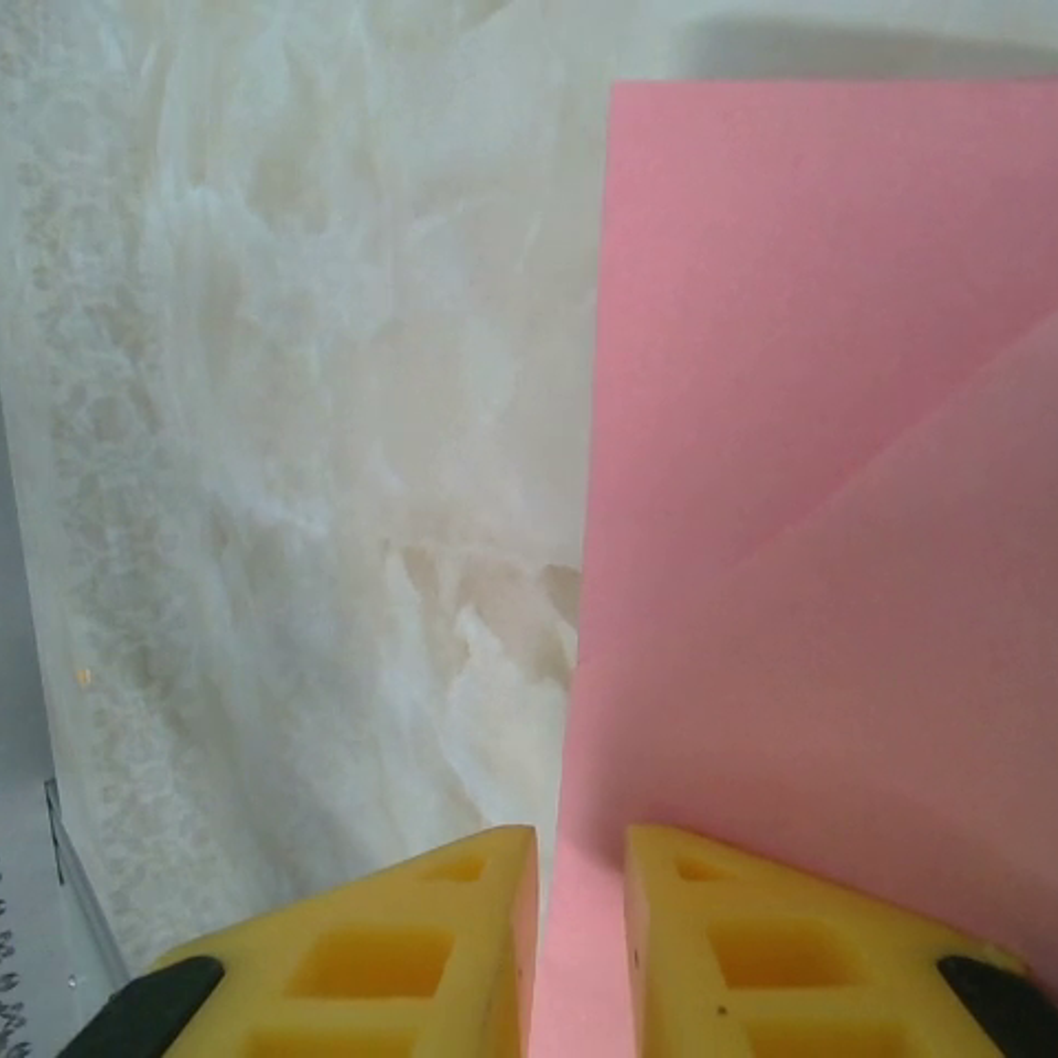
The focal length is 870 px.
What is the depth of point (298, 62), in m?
0.136
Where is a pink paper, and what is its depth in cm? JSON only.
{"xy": [935, 611], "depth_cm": 6.5}
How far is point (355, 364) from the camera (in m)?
0.136
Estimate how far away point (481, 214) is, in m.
0.105
